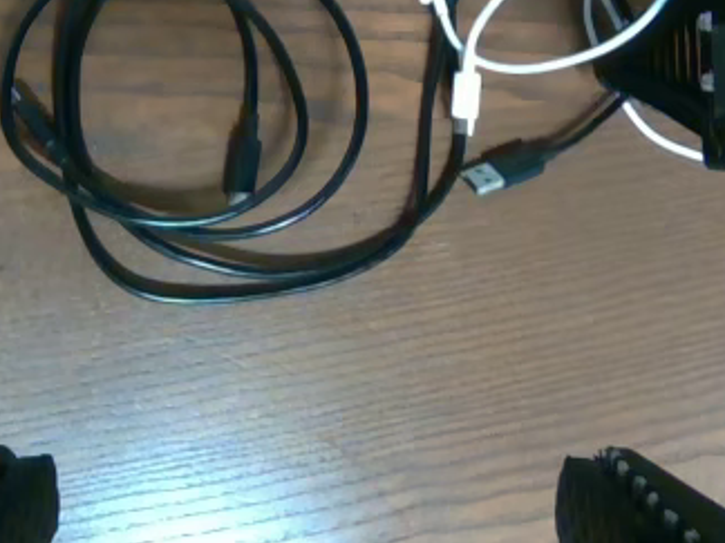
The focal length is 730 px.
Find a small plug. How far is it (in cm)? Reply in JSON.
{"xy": [245, 146], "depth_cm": 27.1}
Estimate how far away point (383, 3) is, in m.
0.295
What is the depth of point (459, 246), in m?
0.301
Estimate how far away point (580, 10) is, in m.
0.321
